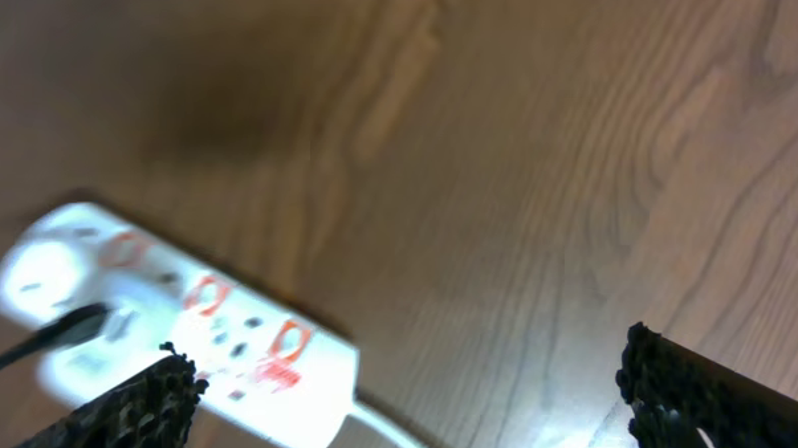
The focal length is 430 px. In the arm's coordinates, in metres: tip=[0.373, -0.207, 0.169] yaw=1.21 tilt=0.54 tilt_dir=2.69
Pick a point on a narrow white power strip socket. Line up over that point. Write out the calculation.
Narrow white power strip socket: at (279, 367)
Spot straight below the gripper: (376, 313)
Gap right in the picture ≈ -0.055 m
Gap up in the picture ≈ -0.028 m
Picture right, in the arm's axes = (cos(yaw), sin(yaw)) = (cos(1.21), sin(1.21)) = (0.353, 0.936)
Picture up, in the arm's axes = (-sin(yaw), cos(yaw)) = (-0.936, 0.353)
Move = gap right × picture right + gap up × picture up = -0.055 × (0.353, 0.936) + (-0.028) × (-0.936, 0.353) = (0.007, -0.061) m
Goal = tip + move = (0.373, -0.207) + (0.007, -0.061) = (0.380, -0.268) m
Length of the move = √(0.007² + (-0.061)²) = 0.061 m
Lined up before moving (within 0.02 m)? 0.061 ≥ 0.02, so no
